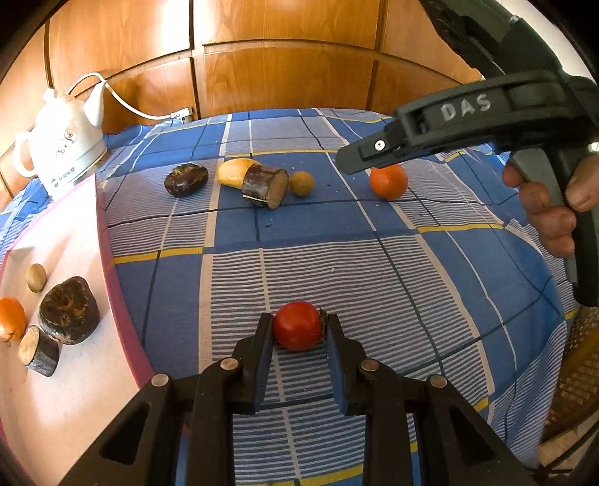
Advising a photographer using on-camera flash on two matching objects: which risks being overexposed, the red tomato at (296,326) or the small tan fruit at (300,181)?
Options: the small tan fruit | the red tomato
the red tomato
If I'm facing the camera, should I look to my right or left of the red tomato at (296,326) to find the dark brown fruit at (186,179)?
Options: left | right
right
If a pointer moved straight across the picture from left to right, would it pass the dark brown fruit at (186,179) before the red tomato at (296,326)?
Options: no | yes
yes
